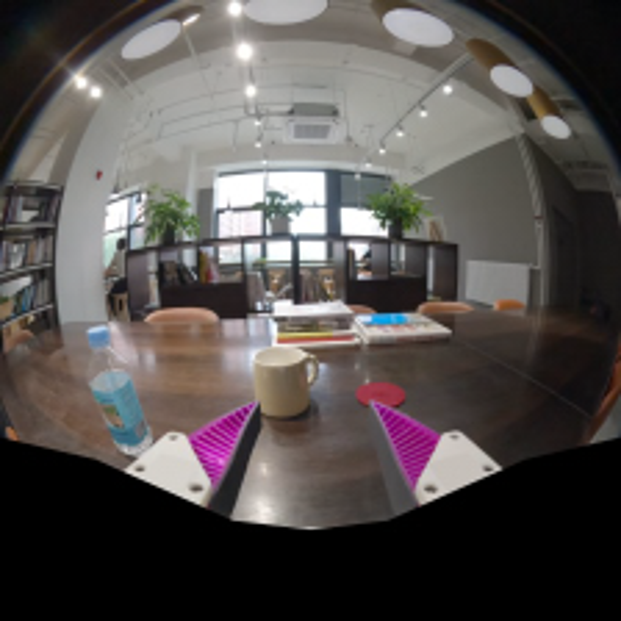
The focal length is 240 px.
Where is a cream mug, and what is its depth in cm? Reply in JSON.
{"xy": [286, 381], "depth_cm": 33.5}
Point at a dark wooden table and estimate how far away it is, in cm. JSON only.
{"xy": [167, 375], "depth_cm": 45.8}
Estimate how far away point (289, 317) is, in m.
0.692
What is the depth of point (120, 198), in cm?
456.4
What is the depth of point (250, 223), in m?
5.664
